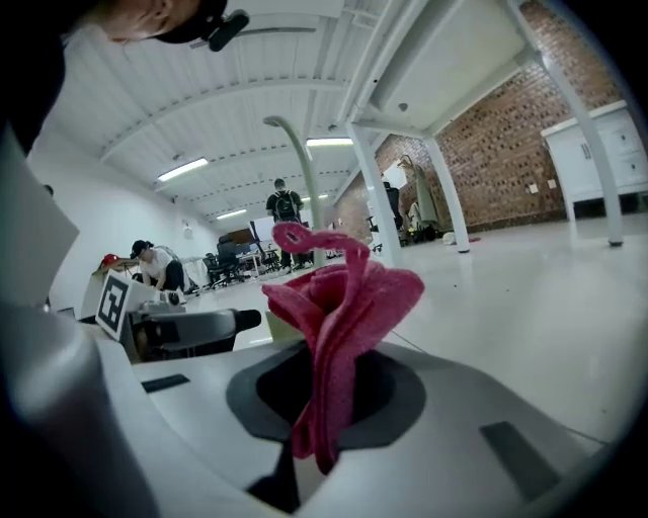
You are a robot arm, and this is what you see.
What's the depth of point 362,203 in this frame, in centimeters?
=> ~470 centimetres
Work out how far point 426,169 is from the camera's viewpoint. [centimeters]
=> ~223 centimetres
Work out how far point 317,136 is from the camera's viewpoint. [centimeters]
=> ~302 centimetres
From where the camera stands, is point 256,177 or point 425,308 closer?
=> point 425,308
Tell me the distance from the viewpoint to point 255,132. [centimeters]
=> ~242 centimetres
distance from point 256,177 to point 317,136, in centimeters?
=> ~223 centimetres
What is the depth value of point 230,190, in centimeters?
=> ~425 centimetres
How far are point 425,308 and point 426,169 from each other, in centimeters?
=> ~305 centimetres
